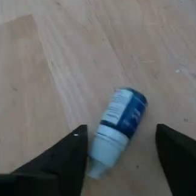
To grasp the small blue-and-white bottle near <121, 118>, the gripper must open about 1.6 cm.
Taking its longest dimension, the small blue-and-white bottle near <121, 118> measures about 4.5 cm.
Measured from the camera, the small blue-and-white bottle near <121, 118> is 8.6 cm away.
